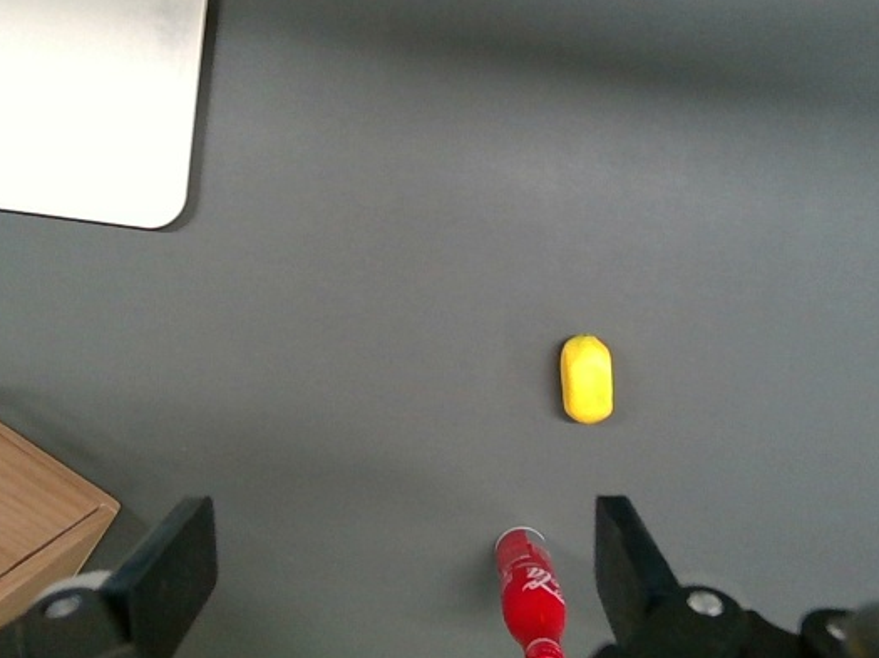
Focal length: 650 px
Input: What's the physical length of the lemon (centimeters)? Roughly is fine. Answer in JSON.
Output: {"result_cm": 8}
Input: Tell me if the lemon is wider than 3cm. Answer in JSON.
Output: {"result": true}
Input: how far between the lemon at (585, 380) and the tray at (46, 69)
Report lengths in centimeters. Roughly is fine. Answer in JSON.
Output: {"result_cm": 59}
Input: Which is nearer to the camera, would you say: the tray or the coke bottle? Answer in JSON.
Output: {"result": "coke bottle"}
